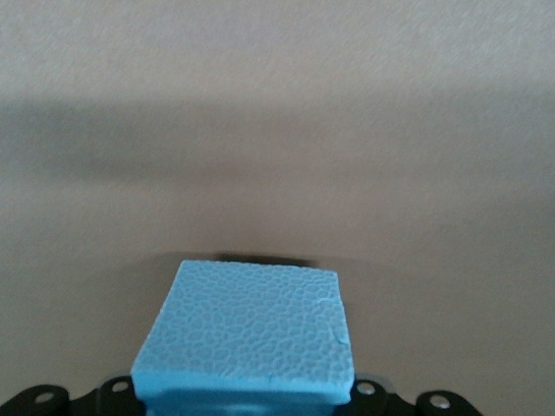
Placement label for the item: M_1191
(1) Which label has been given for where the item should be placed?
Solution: The placement label is M_1191.
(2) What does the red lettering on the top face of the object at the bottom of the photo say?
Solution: There is no lettering on it.
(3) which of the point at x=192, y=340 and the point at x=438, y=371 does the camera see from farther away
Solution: Between the point at x=192, y=340 and the point at x=438, y=371, the one lying at greater depth is the point at x=438, y=371.
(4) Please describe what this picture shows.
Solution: A light blue, textured block sits between black gripper parts at the bottom of the view, in front of a plain greyish-beige surface with soft shadows.
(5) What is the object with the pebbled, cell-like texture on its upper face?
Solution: It is a light blue block that looks like foam or sponge.
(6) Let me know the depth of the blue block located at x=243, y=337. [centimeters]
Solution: The blue block located at x=243, y=337 lies at roughly 11.2 cm from the camera.
